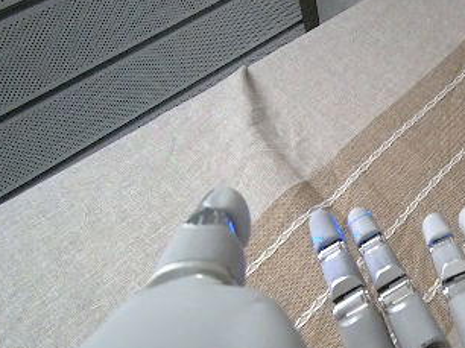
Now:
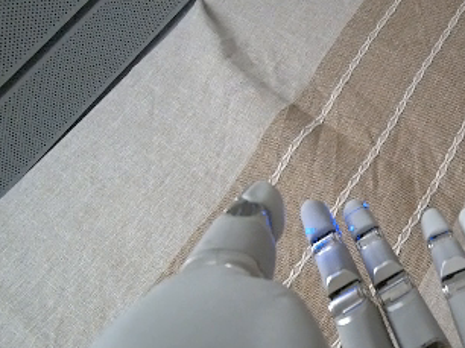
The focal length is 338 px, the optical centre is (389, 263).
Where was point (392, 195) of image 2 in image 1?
hidden
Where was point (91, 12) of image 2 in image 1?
[149, 48]
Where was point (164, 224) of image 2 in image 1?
[146, 273]
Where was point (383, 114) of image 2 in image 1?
[393, 210]
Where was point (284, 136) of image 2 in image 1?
[291, 211]
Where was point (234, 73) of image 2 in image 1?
[257, 141]
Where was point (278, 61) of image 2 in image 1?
[303, 137]
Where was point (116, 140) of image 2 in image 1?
[124, 178]
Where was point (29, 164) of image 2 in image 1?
[48, 166]
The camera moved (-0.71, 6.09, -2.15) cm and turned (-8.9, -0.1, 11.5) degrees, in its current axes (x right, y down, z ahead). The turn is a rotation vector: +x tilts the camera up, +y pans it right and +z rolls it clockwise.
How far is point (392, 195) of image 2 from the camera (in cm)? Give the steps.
Same point in image 1: hidden, so can't triangulate
Depth by eye ≈ 51.1 cm
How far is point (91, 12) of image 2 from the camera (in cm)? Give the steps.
Same point in image 1: (149, 48)
Lens distortion: small, but non-square pixels can throw off triangulation
Depth by eye ≈ 104.2 cm
